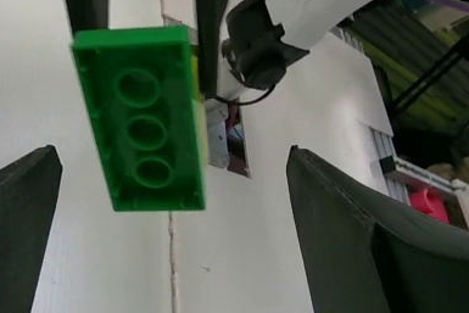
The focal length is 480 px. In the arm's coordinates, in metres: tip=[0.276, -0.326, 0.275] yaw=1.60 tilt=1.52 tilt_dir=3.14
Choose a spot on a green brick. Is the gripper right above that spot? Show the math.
Green brick: pixel (141, 117)
Where the gripper would land: (170, 158)
Gap right in the image ≈ -0.015 m
Gap up in the image ≈ 0.005 m
Image right, in the arm's axes = (cos(yaw), sin(yaw)) = (cos(1.60), sin(1.60)) = (-0.029, 1.000)
Image up, in the arm's axes = (-sin(yaw), cos(yaw)) = (-1.000, -0.029)
Move = gap right * image right + gap up * image up = -0.015 * (-0.029, 1.000) + 0.005 * (-1.000, -0.029) = (-0.005, -0.015) m
Goal = tip + move = (0.276, -0.326) + (-0.005, -0.015) = (0.271, -0.341) m
Distance to move = sqrt((-0.005)^2 + (-0.015)^2) = 0.016 m
Lined up (within 0.02 m)? 0.016 < 0.02, so yes
